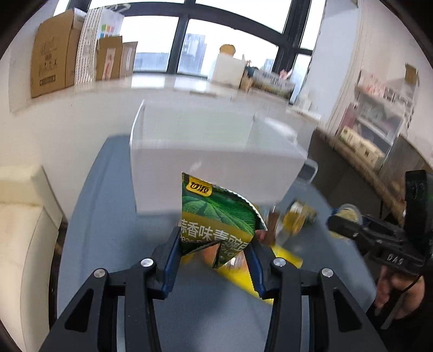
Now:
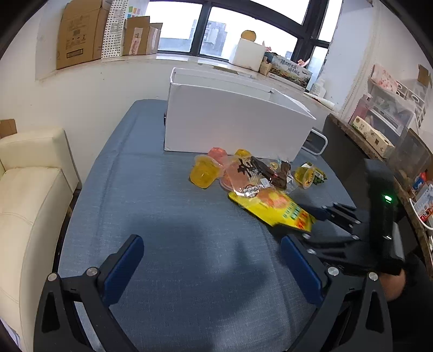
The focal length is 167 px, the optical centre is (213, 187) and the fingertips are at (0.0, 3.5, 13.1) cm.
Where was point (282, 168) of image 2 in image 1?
[270, 222]
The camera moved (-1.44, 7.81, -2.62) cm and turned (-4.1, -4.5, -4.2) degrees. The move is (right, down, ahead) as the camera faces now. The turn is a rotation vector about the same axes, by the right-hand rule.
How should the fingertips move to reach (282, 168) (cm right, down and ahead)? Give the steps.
In image 1: (270, 222)
Lens distortion: too large to triangulate
Depth by eye: about 28.4 cm
Right of the camera: about 12.7 cm
Down from the camera: about -3.5 cm
Offset = (right, down, depth) - fingertips = (12.7, -3.5, 28.4) - (0.0, 3.5, 13.1) = (12.7, -7.0, 15.3) cm
Between the fingers? no
